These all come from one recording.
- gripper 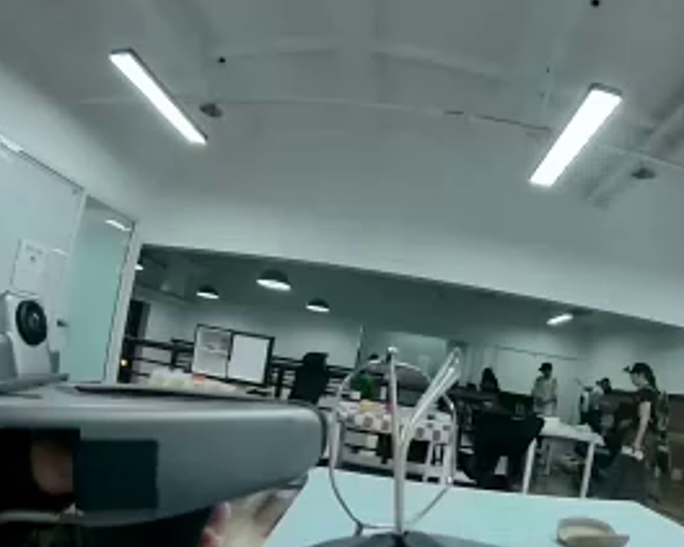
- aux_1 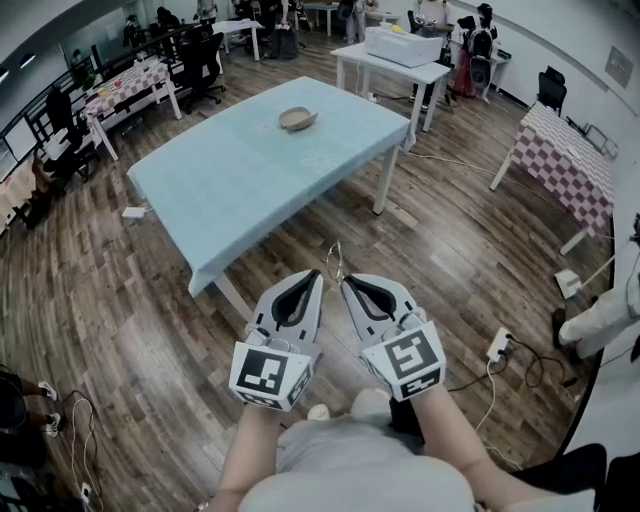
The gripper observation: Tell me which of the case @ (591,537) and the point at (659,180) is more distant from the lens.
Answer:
The point at (659,180)
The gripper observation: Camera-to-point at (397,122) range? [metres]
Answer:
Roughly 3.99 meters
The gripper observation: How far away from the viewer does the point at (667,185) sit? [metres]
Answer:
Roughly 3.29 meters
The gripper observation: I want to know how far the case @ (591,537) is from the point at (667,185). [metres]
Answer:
Roughly 4.17 meters
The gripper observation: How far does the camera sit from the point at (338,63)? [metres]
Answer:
Roughly 3.37 meters
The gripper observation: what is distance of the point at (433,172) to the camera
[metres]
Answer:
Roughly 4.22 meters
